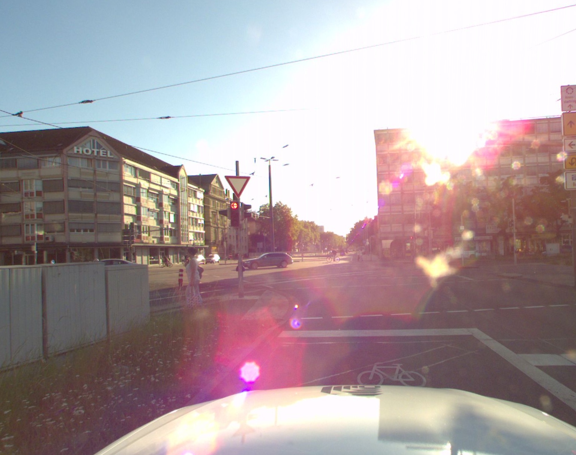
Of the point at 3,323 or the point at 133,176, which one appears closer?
the point at 3,323

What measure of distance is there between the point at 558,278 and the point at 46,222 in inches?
2395

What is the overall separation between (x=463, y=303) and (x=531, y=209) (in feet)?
141

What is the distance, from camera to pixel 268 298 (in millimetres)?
11648

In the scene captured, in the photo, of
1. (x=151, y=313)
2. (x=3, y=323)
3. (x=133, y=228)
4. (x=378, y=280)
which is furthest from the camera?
(x=133, y=228)

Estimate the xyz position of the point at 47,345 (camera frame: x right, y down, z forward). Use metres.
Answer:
(-2.71, 1.37, 4.67)

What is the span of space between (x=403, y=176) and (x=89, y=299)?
52.9 metres

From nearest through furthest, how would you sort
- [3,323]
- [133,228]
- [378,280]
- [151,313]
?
[3,323]
[151,313]
[378,280]
[133,228]

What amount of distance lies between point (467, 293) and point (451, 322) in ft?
15.5

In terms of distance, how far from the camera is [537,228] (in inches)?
1875

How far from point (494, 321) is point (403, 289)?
618 centimetres

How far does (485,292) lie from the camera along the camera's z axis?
35.8 ft

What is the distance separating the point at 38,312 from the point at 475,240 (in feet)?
179

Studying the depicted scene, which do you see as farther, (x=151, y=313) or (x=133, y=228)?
(x=133, y=228)

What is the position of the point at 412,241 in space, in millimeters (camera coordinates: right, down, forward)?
(18540, 1906, 50947)

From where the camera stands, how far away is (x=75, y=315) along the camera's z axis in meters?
5.10

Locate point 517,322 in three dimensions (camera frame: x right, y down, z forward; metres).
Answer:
(4.60, 1.86, 6.52)

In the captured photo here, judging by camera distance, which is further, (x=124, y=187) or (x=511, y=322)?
(x=124, y=187)

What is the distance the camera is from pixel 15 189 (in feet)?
190

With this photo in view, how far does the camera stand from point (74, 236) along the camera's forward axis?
182 feet

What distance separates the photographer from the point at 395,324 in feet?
22.7

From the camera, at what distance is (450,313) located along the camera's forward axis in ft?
25.6

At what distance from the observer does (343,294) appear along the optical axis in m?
11.9
